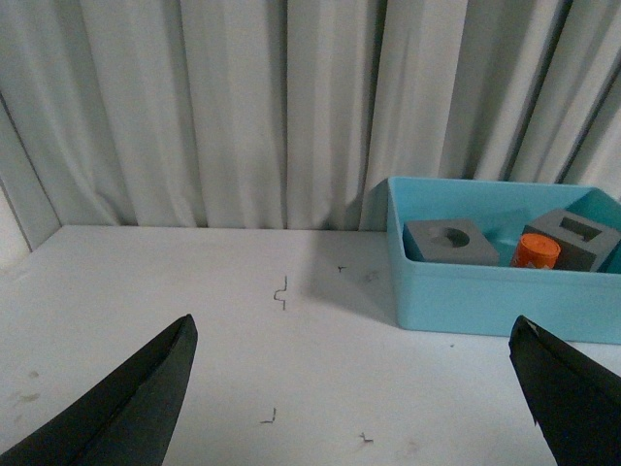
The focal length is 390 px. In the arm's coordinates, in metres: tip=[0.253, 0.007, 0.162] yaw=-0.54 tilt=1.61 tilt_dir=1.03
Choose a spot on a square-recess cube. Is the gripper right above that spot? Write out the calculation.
Square-recess cube: pixel (444, 242)
Going straight down, the gripper lands: below the picture
Offset right in the picture ≈ 0.168 m
Offset up in the picture ≈ 0.352 m
Picture right, in the arm's axes = (cos(yaw), sin(yaw)) = (cos(-0.54), sin(-0.54)) = (0.858, -0.514)
Picture up, in the arm's axes = (-sin(yaw), cos(yaw)) = (0.514, 0.858)
Move = offset right × picture right + offset up × picture up = 0.168 × (0.858, -0.514) + 0.352 × (0.514, 0.858) = (0.325, 0.216) m
Goal = tip + move = (0.253, 0.007) + (0.325, 0.216) = (0.578, 0.223) m
Length of the move = √(0.325² + 0.216²) = 0.390 m
Lined up (within 0.02 m)? 0.390 ≥ 0.02, so no
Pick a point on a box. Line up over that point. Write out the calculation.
Box: pixel (479, 300)
Going straight down, the gripper lands: below the picture
Offset right in the picture ≈ 0.186 m
Offset up in the picture ≈ 0.267 m
Picture right, in the arm's axes = (cos(yaw), sin(yaw)) = (cos(-0.54), sin(-0.54)) = (0.858, -0.514)
Picture up, in the arm's axes = (-sin(yaw), cos(yaw)) = (0.514, 0.858)
Move = offset right × picture right + offset up × picture up = 0.186 × (0.858, -0.514) + 0.267 × (0.514, 0.858) = (0.297, 0.133) m
Goal = tip + move = (0.253, 0.007) + (0.297, 0.133) = (0.550, 0.140) m
Length of the move = √(0.297² + 0.133²) = 0.325 m
Lined up to begin with (within 0.02 m)? 0.325 ≥ 0.02, so no
